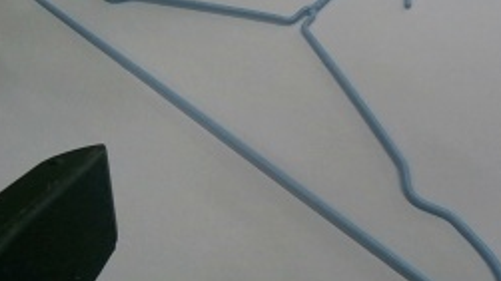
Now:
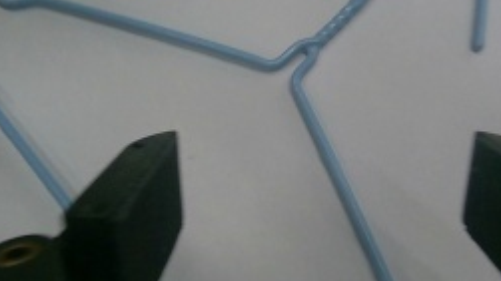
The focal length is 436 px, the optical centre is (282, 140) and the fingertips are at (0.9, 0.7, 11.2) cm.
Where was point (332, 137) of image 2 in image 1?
[330, 54]
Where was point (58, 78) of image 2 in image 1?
[153, 37]
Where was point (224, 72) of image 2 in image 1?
[260, 26]
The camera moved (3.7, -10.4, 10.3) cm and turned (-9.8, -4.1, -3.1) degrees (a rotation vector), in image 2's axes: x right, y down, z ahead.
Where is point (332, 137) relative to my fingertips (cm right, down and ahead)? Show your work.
Match in image 1: (330, 54)
Lens distortion: small
Corrected for the turn = (330, 54) rotated by (9.8, 4.1, 3.1) degrees = (372, -25)
Disparity in y = -25 - 137 = -162 px
Pixels from centre = -25 - 140 = -165 px
Depth = (focal length * move down - pixels from centre * move ahead) / disparity = (436 * (-10.4) - (-165) * 10.3) / (-162) = (-4534.4 - (-1699.5)) / (-162) = -2834.9 / (-162) = 17.5 cm
Right of the camera = (x - centre x) * depth / focal length = (332 - 282) * 17.5 / 436 = 2.0 cm
Down from the camera = (y - centre y) * depth / focal length = (137 - 140) * 17.5 / 436 = -0.1 cm
From the fingertips = (right, down, depth) - fingertips = (2.0, -0.1, 17.5) - (0.9, 0.7, 11.2) = (1.1, -0.8, 6.3) cm
Is that point where the fingertips would close? no
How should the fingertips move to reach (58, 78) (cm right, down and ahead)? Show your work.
Match in image 1: (153, 37)
Lens distortion: small
Corrected for the turn = (153, 37) rotated by (9.8, 4.1, 3.1) degrees = (188, -50)
Disparity in x = 188 - 58 = 130 px
Pixels from centre = 188 - 282 = -94 px
Depth = (focal length * move right - pixels from centre * move ahead) / disparity = (436 * 3.7 - (-94) * 10.3) / 130 = (1613.2 - (-968.2)) / 130 = 2581.4 / 130 = 19.9 cm
Right of the camera = (x - centre x) * depth / focal length = (58 - 282) * 19.9 / 436 = -10.2 cm
Down from the camera = (y - centre y) * depth / focal length = (78 - 140) * 19.9 / 436 = -2.8 cm
From the fingertips = (right, down, depth) - fingertips = (-10.2, -2.8, 19.9) - (0.9, 0.7, 11.2) = (-11.1, -3.5, 8.7) cm
Is that point where the fingertips would close? no
